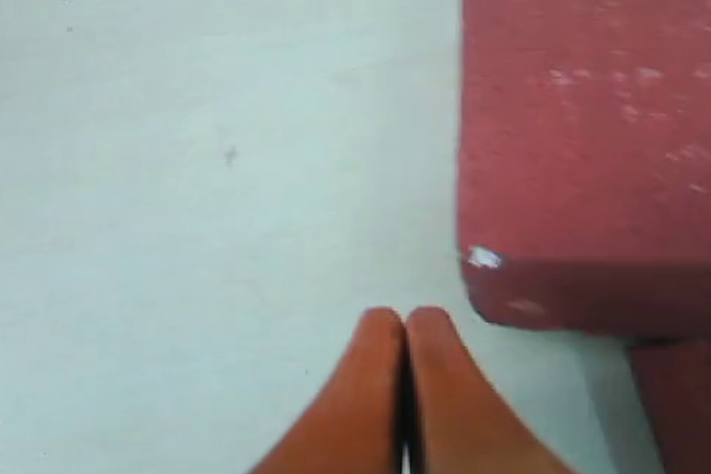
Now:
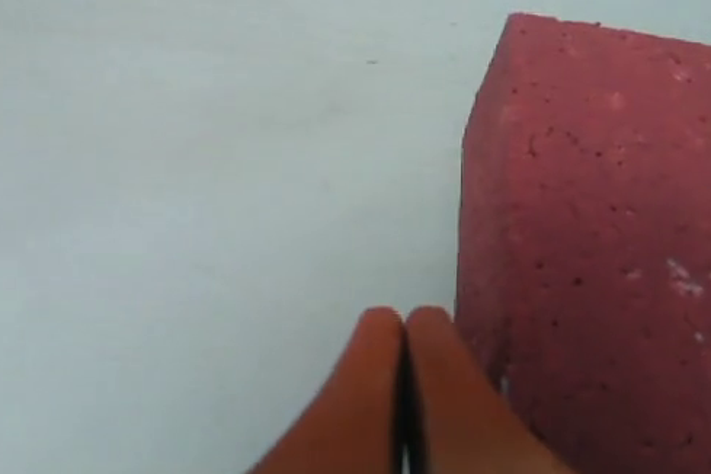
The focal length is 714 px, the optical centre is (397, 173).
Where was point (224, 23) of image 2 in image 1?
out of view
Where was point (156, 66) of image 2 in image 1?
out of view
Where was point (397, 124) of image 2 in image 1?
[26, 107]
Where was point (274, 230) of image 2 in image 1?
out of view
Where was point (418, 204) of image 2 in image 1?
[59, 173]
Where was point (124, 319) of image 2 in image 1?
out of view
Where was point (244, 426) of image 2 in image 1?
out of view
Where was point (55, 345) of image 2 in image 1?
out of view
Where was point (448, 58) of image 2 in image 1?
[73, 35]
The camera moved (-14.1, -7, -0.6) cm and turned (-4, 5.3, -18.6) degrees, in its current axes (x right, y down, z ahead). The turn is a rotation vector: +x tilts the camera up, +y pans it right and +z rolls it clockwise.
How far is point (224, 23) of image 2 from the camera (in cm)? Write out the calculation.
Same point in image 1: out of view, so can't triangulate
Depth by eye ≈ 23.8 cm
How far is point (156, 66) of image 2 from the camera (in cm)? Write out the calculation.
Same point in image 1: out of view, so can't triangulate
Depth by eye ≈ 22.8 cm
